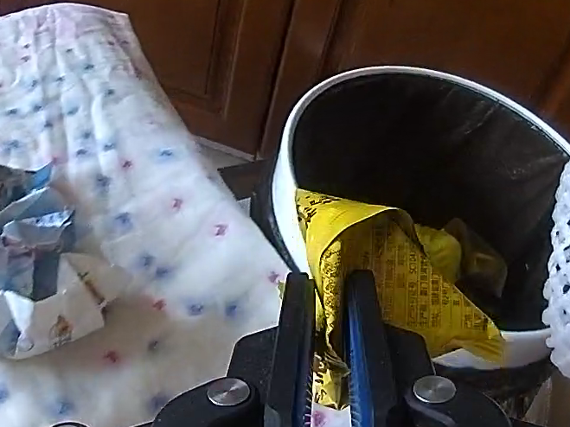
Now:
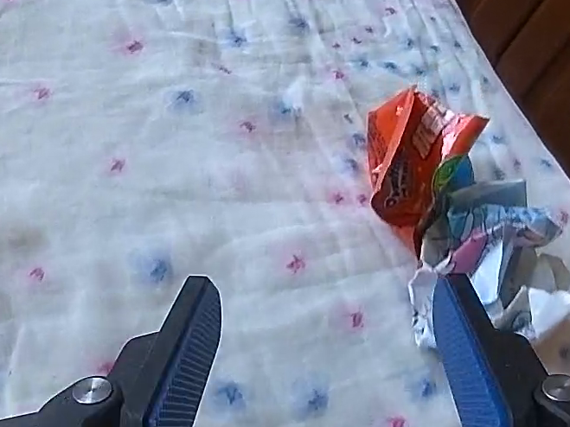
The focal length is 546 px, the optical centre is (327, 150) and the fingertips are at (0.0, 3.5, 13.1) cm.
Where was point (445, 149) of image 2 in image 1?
out of view
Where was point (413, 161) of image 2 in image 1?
out of view
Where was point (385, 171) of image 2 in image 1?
out of view
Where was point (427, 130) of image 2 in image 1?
out of view
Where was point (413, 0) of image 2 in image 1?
[54, 39]
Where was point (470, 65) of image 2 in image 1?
[97, 82]
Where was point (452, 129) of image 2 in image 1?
out of view
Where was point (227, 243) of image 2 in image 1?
out of view
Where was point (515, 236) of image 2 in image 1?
[4, 248]
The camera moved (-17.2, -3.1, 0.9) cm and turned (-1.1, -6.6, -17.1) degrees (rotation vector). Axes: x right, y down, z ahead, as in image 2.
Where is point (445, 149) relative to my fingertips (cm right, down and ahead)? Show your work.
Same point in image 1: out of view, so can't triangulate
Depth ≈ 19.8 cm
Right of the camera = (x - centre x) · depth / focal length = (445 - 327) · 19.8 / 546 = 4.3 cm
Down from the camera = (y - centre y) · depth / focal length = (149 - 150) · 19.8 / 546 = 0.0 cm
Offset = (right, down, depth) - fingertips = (4.3, 0.0, 19.8) - (0.0, 3.5, 13.1) = (4.3, -3.5, 6.7) cm
Between the fingers? no
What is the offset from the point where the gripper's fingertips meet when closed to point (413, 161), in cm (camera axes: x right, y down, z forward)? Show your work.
Same point in image 1: out of view, so can't triangulate
Depth ≈ 20.0 cm
Right of the camera = (x - centre x) · depth / focal length = (413 - 327) · 20.0 / 546 = 3.2 cm
Down from the camera = (y - centre y) · depth / focal length = (161 - 150) · 20.0 / 546 = 0.4 cm
Offset = (right, down, depth) - fingertips = (3.2, 0.4, 20.0) - (0.0, 3.5, 13.1) = (3.2, -3.1, 6.9) cm
Between the fingers? no
